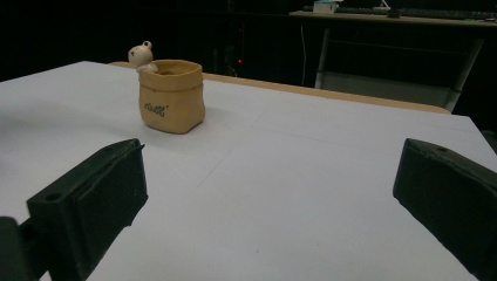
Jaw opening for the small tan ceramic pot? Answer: Approx. 78 mm.
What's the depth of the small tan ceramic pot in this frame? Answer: Approx. 296 mm.
